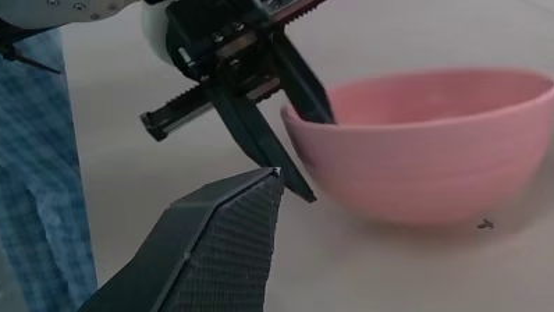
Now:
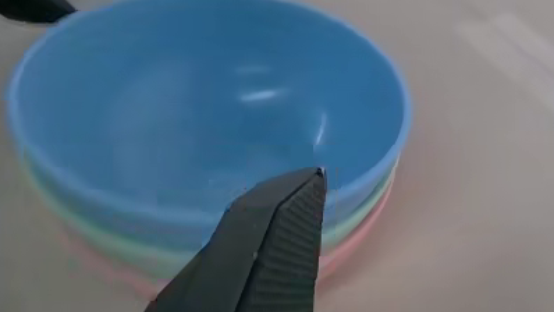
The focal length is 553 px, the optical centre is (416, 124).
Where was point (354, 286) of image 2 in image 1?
out of view
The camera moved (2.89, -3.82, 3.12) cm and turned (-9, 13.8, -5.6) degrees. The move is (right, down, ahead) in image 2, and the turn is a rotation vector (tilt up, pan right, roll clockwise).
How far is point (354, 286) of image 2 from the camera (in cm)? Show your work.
Match in image 1: out of view, so can't triangulate
Depth ≈ 23.9 cm
